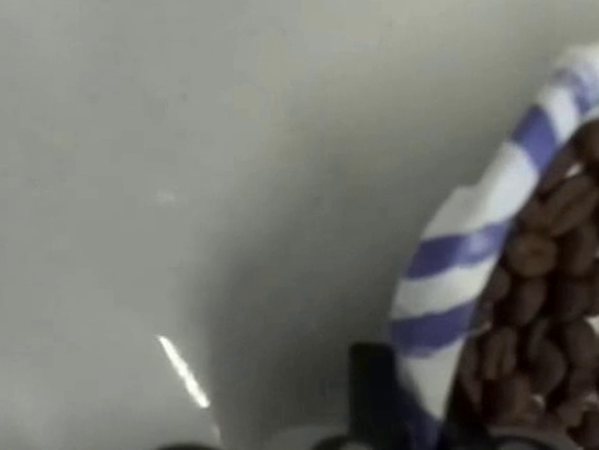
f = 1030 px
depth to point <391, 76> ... 6.3 in.
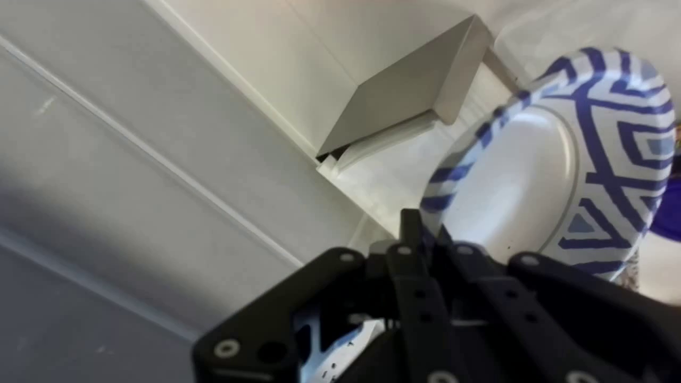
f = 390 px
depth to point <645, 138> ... 6.9 in.
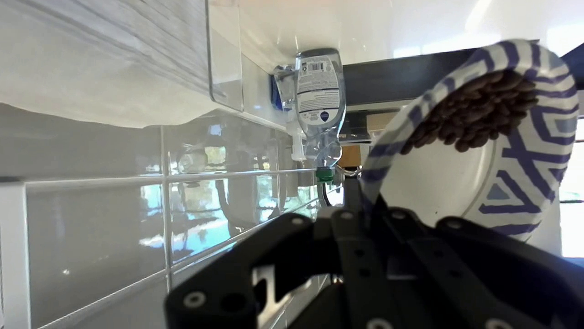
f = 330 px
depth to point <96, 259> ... 11.3 in.
